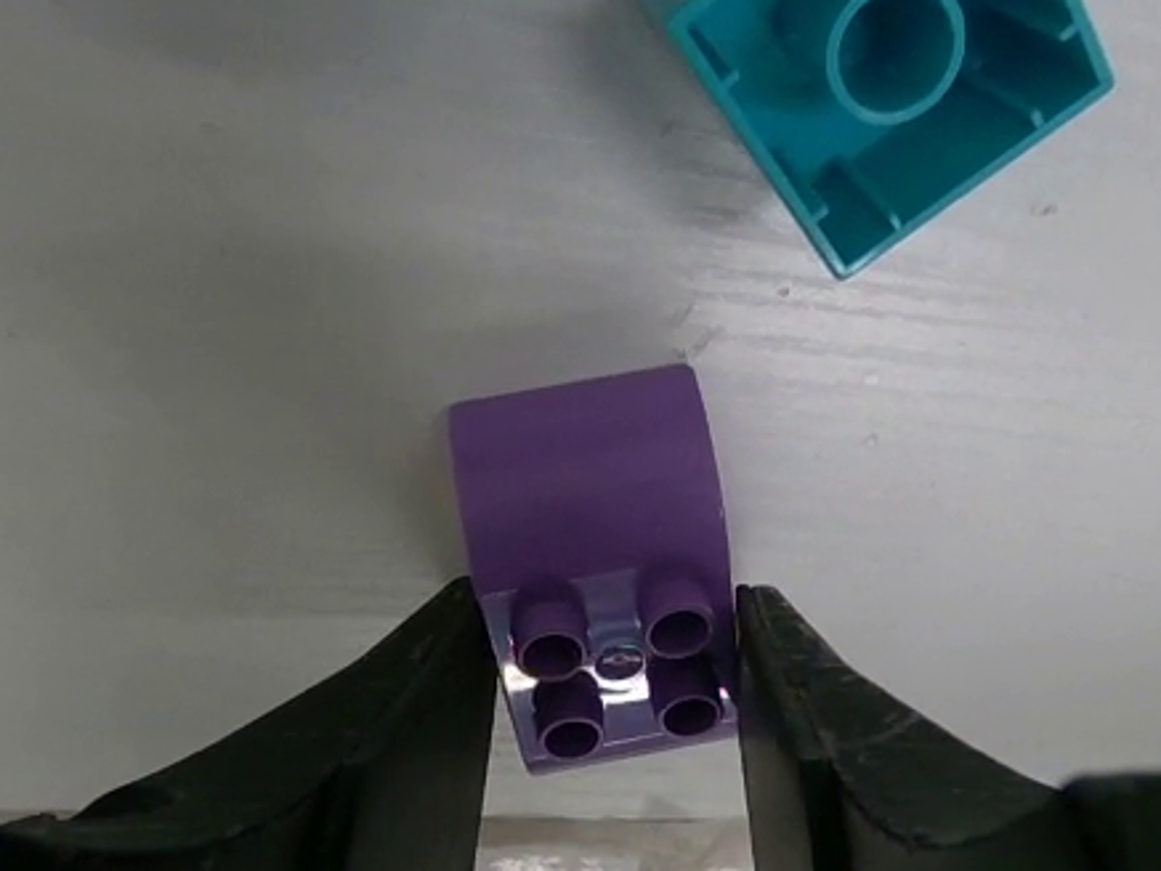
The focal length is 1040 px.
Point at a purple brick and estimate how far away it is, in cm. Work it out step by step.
Position in the image: (588, 508)
Edge pixels: (474, 592), (728, 547)
Apparent span = √((728 − 474)² + (592 − 547)²) = 258 px
True span ≈ 3.2 cm
Depth = focal length × true span ÷ apparent span = 1040 × 3.2 ÷ 258 = 12.9 cm
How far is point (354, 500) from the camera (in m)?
0.138
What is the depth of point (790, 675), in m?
0.104
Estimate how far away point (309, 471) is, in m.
0.134
